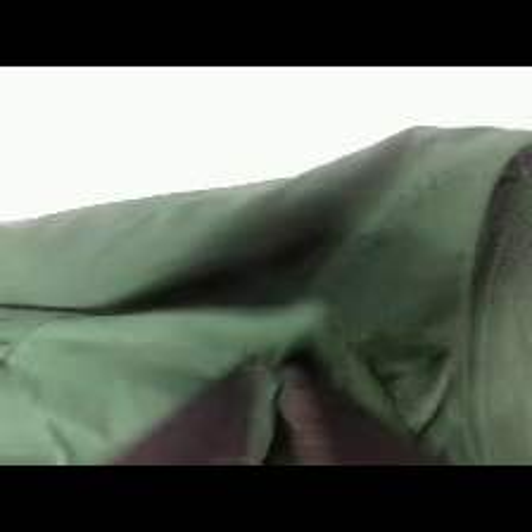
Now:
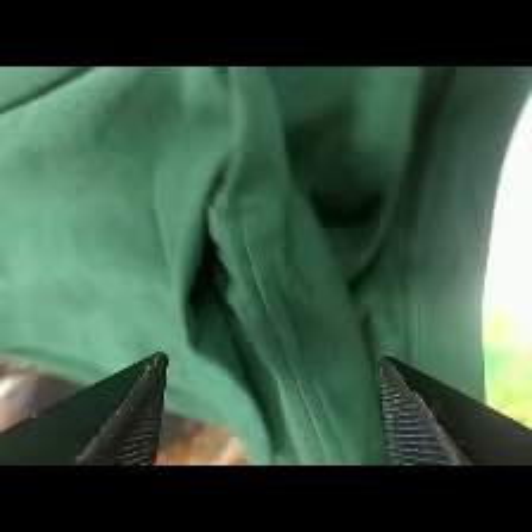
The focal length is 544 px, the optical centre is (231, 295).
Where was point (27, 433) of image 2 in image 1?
on the gripper
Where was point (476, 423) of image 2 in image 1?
on the gripper
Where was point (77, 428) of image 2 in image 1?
on the gripper
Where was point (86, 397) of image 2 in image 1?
on the gripper
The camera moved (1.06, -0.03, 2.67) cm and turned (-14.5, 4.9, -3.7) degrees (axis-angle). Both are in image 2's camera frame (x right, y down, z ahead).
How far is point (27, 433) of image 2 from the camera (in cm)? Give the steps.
In image 1: it moves with the camera, so can't triangulate
Depth by eye ≈ 11.4 cm
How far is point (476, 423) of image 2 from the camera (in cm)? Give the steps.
In image 1: it moves with the camera, so can't triangulate
Depth by eye ≈ 12.2 cm
